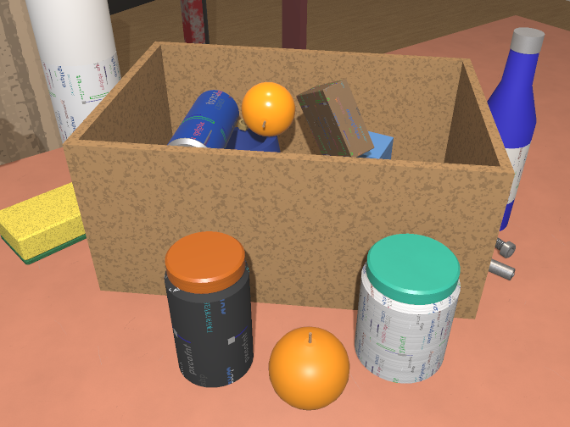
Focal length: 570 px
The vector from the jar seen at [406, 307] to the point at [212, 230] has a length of 194 mm.
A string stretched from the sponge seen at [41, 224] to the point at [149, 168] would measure 200 mm.
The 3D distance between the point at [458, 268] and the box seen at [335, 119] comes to 188 mm.
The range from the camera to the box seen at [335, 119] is 548 mm.
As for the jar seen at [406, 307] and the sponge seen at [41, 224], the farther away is the sponge.
